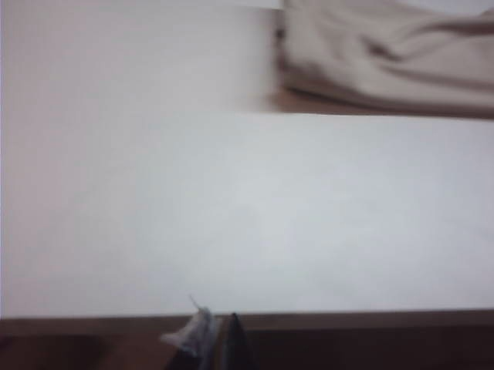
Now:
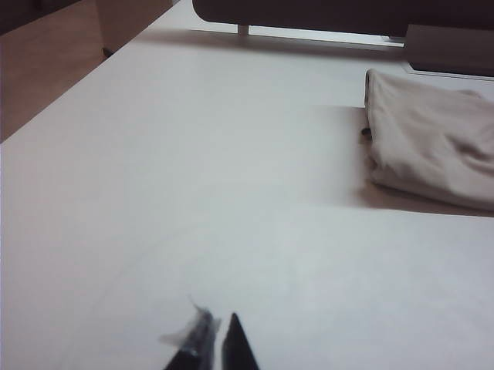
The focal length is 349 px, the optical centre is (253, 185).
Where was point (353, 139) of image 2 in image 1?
[269, 44]
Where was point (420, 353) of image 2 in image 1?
[318, 240]
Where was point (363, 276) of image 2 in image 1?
[270, 177]
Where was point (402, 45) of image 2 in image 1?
out of view
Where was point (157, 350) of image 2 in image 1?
[49, 266]
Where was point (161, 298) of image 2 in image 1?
[53, 216]
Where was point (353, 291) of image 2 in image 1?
[259, 192]
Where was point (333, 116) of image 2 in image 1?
[250, 20]
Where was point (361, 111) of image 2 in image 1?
[278, 12]
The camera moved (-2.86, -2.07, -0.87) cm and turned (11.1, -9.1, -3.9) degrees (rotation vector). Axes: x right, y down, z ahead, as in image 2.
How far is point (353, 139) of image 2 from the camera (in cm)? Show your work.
Same point in image 1: (269, 44)
Lens distortion: small
With the camera's turn undone = (269, 44) rotated by (-11.1, 9.1, 3.9) degrees = (330, 119)
Disparity in x = 330 - 353 = -23 px
Pixels from centre = 330 - 253 = 77 px
Depth = (focal length × move right - pixels from centre × move ahead) / disparity = (349 × (-2.86) - 77 × (-0.87)) / (-23) = (-998.14 - (-66.99)) / (-23) = -931.15 / (-23) = 40.5 cm
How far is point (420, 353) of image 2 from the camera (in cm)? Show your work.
Same point in image 1: (318, 240)
Lens distortion: small
With the camera's turn undone = (318, 240) rotated by (-11.1, 9.1, 3.9) degrees = (376, 324)
Disparity in x = 376 - 420 = -44 px
Pixels from centre = 376 - 253 = 123 px
Depth = (focal length × move right - pixels from centre × move ahead) / disparity = (349 × (-2.86) - 123 × (-0.87)) / (-44) = (-998.14 - (-107.01)) / (-44) = -891.13 / (-44) = 20.3 cm
